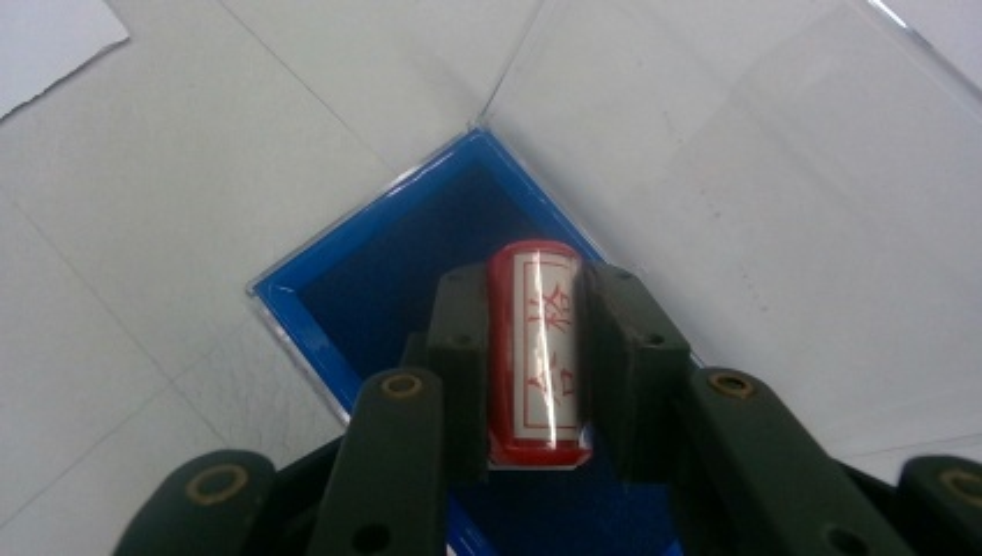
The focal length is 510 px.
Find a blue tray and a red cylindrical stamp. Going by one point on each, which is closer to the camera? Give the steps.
Blue tray: at (348, 293), depth ≈ 14.1 cm
Red cylindrical stamp: at (533, 269), depth ≈ 9.2 cm
Comparison: 9.2 < 14.1
Closer: red cylindrical stamp
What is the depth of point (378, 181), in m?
0.166
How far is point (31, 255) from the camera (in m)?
0.151
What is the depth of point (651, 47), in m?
0.188
